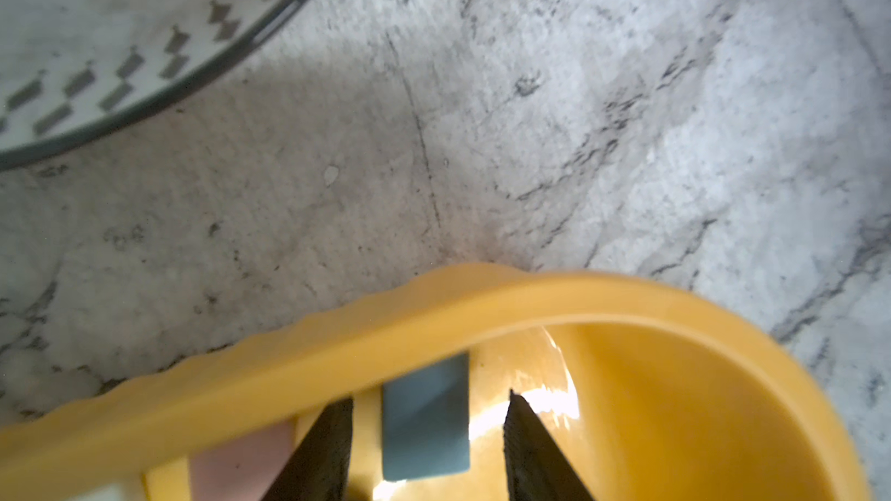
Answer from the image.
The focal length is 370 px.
Could you work out the full three-part move from my fingertips to the slate-blue rectangular rubber eraser at pixel (426,397)? Give it in cm.
Answer: Right: 0.1 cm, up: 0.3 cm and forward: 0.2 cm
